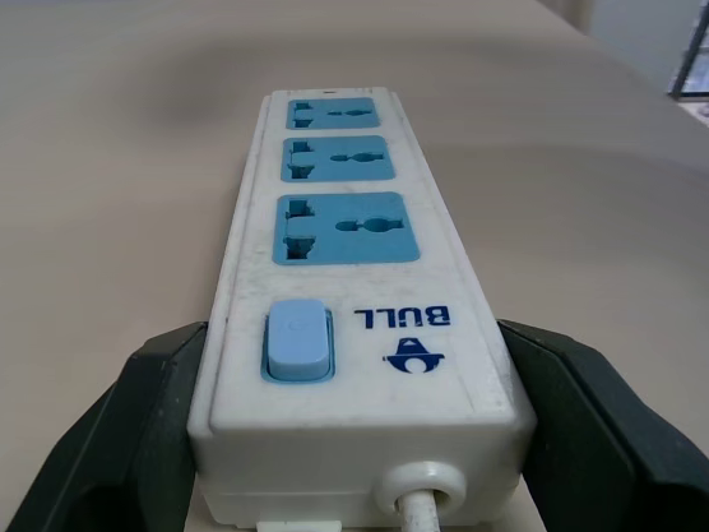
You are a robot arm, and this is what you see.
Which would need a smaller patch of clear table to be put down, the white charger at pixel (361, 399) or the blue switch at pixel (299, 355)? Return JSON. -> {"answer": "the blue switch"}
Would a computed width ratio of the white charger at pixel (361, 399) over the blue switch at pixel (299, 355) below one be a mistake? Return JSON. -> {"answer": "yes"}
